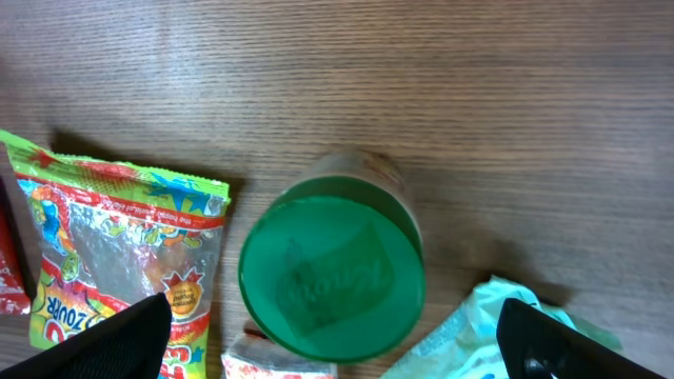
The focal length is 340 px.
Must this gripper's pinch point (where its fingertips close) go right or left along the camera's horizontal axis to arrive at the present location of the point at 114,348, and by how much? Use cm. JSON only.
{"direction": "left", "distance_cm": 4.6}

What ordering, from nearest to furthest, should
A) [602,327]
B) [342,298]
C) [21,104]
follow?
[342,298] < [602,327] < [21,104]

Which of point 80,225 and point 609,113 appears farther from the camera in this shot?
point 80,225

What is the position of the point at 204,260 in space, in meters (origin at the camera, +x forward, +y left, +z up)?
(0.211, 0.080, -0.045)

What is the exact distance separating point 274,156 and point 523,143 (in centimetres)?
13.3

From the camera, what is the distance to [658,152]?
165 mm

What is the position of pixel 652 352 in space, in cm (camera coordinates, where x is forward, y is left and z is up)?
(19.2, -18.0, -9.3)

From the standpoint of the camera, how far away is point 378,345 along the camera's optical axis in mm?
121

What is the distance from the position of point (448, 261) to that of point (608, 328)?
98mm

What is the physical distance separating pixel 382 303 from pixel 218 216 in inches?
4.62

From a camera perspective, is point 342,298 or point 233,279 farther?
point 233,279

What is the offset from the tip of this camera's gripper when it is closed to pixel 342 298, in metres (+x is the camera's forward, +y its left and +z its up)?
(0.023, -0.003, -0.003)

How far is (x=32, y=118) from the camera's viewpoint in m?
0.216

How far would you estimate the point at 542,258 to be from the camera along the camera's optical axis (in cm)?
18.7

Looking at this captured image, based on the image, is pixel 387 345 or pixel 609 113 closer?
pixel 387 345

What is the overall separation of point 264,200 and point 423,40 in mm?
123

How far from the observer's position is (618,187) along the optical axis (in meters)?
0.172

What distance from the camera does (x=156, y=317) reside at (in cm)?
8.8

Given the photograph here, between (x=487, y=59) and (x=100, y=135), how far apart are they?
0.227m

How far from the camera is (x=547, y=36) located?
15.9 cm

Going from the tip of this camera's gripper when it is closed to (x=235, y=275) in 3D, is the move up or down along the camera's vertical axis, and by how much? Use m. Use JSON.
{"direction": "down", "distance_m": 0.022}

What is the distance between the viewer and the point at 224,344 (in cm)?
24.1

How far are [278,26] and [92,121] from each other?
0.132 m

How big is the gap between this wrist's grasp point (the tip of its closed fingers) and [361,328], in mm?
31

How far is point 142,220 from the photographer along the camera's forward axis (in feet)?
0.620

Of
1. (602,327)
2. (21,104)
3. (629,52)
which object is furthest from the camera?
(21,104)

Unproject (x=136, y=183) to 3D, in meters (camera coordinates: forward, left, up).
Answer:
(0.191, 0.111, 0.003)
